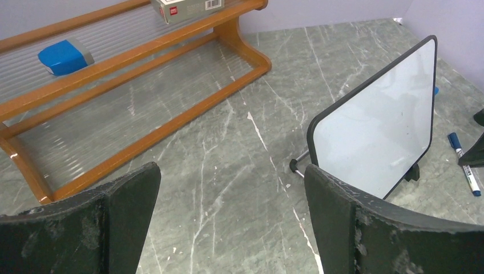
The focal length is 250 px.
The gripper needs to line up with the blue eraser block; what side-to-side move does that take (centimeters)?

22.2 cm left, more or less.

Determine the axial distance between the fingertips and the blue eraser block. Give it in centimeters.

19.5 cm forward.

